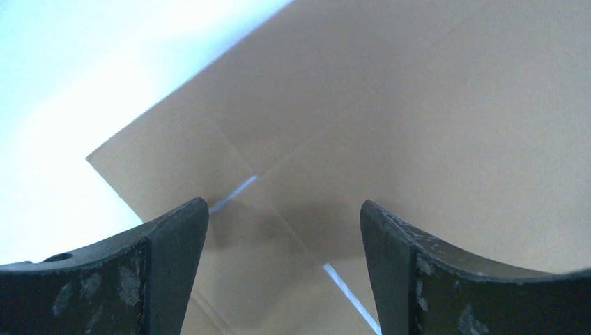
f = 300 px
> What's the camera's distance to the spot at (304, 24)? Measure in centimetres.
15.0 centimetres
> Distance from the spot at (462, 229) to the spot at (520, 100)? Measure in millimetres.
77 millimetres
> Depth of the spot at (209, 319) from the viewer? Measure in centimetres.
15.5 centimetres
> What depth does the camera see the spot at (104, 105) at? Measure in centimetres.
14.6 centimetres
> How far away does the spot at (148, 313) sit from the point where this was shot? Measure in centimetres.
9.1 centimetres
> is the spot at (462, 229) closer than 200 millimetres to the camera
Yes
